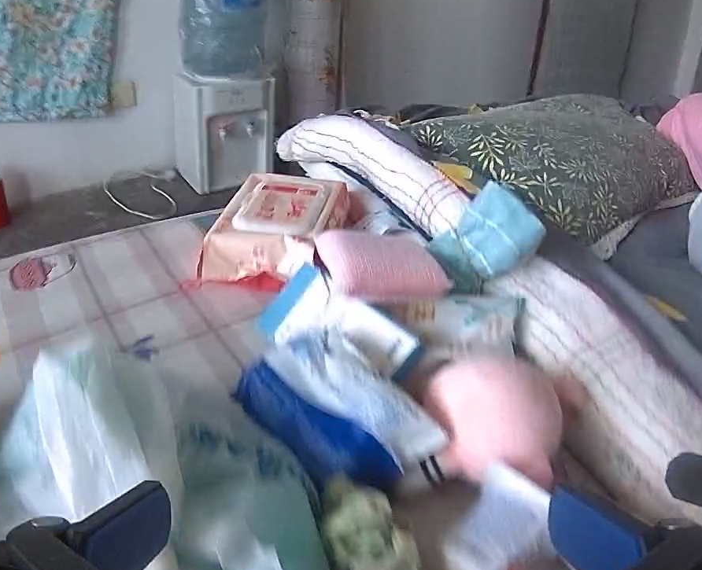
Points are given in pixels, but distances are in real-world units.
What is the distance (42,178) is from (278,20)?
2.964 ft

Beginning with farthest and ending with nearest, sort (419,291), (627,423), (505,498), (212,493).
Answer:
(419,291) > (627,423) > (505,498) > (212,493)

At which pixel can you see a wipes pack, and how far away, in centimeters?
(283, 207), 55.7 centimeters

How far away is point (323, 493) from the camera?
0.31 metres

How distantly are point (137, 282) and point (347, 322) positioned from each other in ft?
0.78

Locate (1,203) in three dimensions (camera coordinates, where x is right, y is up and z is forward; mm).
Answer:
(-1053, 273, 1533)

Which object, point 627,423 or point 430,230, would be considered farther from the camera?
point 430,230

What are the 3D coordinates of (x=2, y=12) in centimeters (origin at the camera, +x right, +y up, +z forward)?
(-100.2, 82.1, 134.7)

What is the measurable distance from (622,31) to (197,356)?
287.1 centimetres

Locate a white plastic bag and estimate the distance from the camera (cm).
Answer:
(94, 443), 24.5 cm

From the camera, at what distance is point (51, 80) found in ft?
5.03

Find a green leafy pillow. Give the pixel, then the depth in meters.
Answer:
(551, 159), 0.621 meters

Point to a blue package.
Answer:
(323, 427)

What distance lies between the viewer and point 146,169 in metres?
1.85

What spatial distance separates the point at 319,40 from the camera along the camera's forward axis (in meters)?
1.78

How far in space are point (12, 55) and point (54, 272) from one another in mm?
1310

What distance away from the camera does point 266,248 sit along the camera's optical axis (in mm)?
509

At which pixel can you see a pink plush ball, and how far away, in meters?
(500, 415), 0.335 meters

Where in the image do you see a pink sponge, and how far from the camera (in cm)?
[378,262], 44.3 cm

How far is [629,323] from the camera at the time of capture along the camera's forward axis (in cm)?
42.9

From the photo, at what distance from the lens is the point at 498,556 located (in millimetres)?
273

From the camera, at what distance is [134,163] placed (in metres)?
1.82

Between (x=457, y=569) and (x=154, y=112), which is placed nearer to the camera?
(x=457, y=569)
